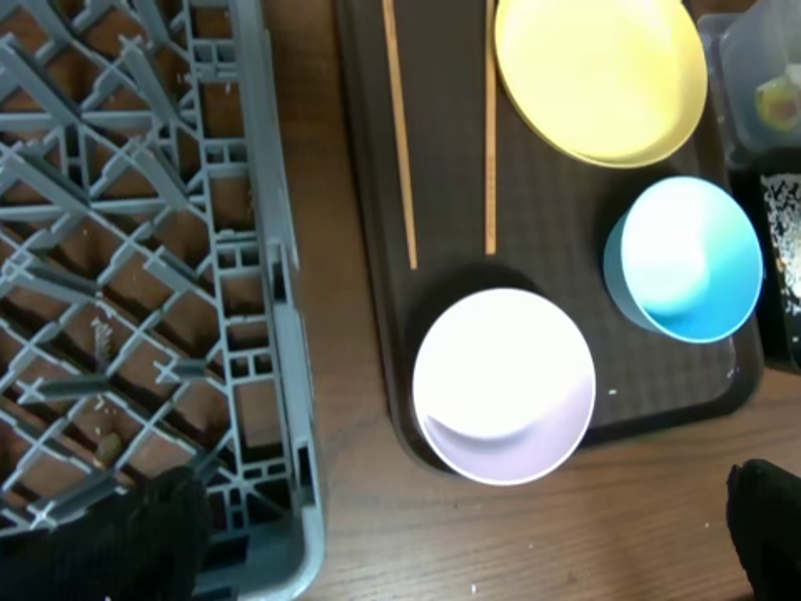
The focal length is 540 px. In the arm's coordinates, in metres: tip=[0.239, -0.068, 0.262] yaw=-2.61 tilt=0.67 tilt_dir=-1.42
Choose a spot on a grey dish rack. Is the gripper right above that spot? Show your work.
Grey dish rack: at (117, 353)
Spot straight below the gripper: (340, 414)
Gap right in the picture ≈ -0.130 m
Gap up in the picture ≈ 0.035 m
Picture right, in the arm's axes = (cos(yaw), sin(yaw)) = (cos(-2.61), sin(-2.61)) = (-0.862, -0.507)
Picture up, in the arm's axes = (-sin(yaw), cos(yaw)) = (0.507, -0.862)
Move = gap right * picture right + gap up * picture up = -0.130 * (-0.862, -0.507) + 0.035 * (0.507, -0.862) = (0.130, 0.036) m
Goal = tip + move = (0.239, -0.068) + (0.130, 0.036) = (0.369, -0.032) m
Distance to move = sqrt(0.130^2 + 0.036^2) = 0.135 m
Lined up (within 0.02 m)? 0.135 >= 0.02, so no
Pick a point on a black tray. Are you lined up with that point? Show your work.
Black tray: at (670, 383)
Spot straight below the gripper: (340, 414)
Gap right in the picture ≈ 0.247 m
Gap up in the picture ≈ 0.023 m
Picture right, in the arm's axes = (cos(yaw), sin(yaw)) = (cos(-2.61), sin(-2.61)) = (-0.862, -0.507)
Picture up, in the arm's axes = (-sin(yaw), cos(yaw)) = (0.507, -0.862)
Move = gap right * picture right + gap up * picture up = 0.247 * (-0.862, -0.507) + 0.023 * (0.507, -0.862) = (-0.201, -0.145) m
Goal = tip + move = (0.239, -0.068) + (-0.201, -0.145) = (0.038, -0.213) m
Distance to move = sqrt((-0.201)^2 + (-0.145)^2) = 0.248 m
Lined up (within 0.02 m)? 0.248 >= 0.02, so no
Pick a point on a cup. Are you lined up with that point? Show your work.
Cup: at (681, 264)
Spot straight below the gripper: (340, 414)
Gap right in the picture ≈ 0.260 m
Gap up in the picture ≈ 0.116 m
Picture right, in the arm's axes = (cos(yaw), sin(yaw)) = (cos(-2.61), sin(-2.61)) = (-0.862, -0.507)
Picture up, in the arm's axes = (-sin(yaw), cos(yaw)) = (0.507, -0.862)
Move = gap right * picture right + gap up * picture up = 0.260 * (-0.862, -0.507) + 0.116 * (0.507, -0.862) = (-0.165, -0.232) m
Goal = tip + move = (0.239, -0.068) + (-0.165, -0.232) = (0.074, -0.300) m
Distance to move = sqrt((-0.165)^2 + (-0.232)^2) = 0.285 m
Lined up (within 0.02 m)? 0.285 >= 0.02, so no
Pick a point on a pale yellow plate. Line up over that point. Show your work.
Pale yellow plate: at (599, 57)
Spot straight below the gripper: (340, 414)
Gap right in the picture ≈ 0.190 m
Gap up in the picture ≈ 0.282 m
Picture right, in the arm's axes = (cos(yaw), sin(yaw)) = (cos(-2.61), sin(-2.61)) = (-0.862, -0.507)
Picture up, in the arm's axes = (-sin(yaw), cos(yaw)) = (0.507, -0.862)
Move = gap right * picture right + gap up * picture up = 0.190 * (-0.862, -0.507) + 0.282 * (0.507, -0.862) = (-0.021, -0.339) m
Goal = tip + move = (0.239, -0.068) + (-0.021, -0.339) = (0.218, -0.407) m
Distance to move = sqrt((-0.021)^2 + (-0.339)^2) = 0.340 m
Lined up before the move (within 0.02 m)? 0.340 >= 0.02, so no
